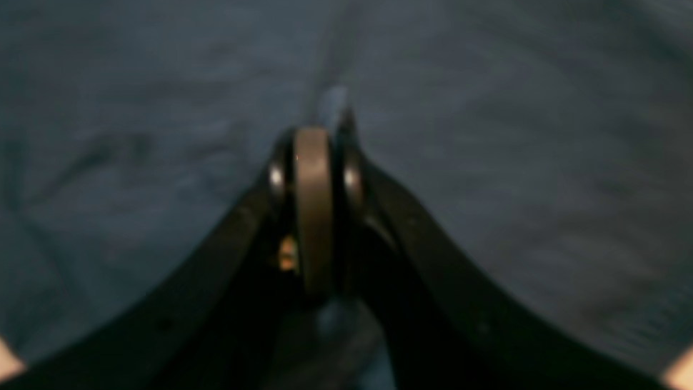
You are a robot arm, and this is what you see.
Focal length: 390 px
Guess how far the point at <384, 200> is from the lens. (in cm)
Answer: 8.7cm
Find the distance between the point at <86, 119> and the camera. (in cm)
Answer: 14.8cm
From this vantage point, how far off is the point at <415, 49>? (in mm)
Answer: 157mm
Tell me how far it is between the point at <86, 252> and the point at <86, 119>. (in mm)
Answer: 52mm
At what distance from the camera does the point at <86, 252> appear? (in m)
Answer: 0.150m
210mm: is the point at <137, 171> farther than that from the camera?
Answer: nope
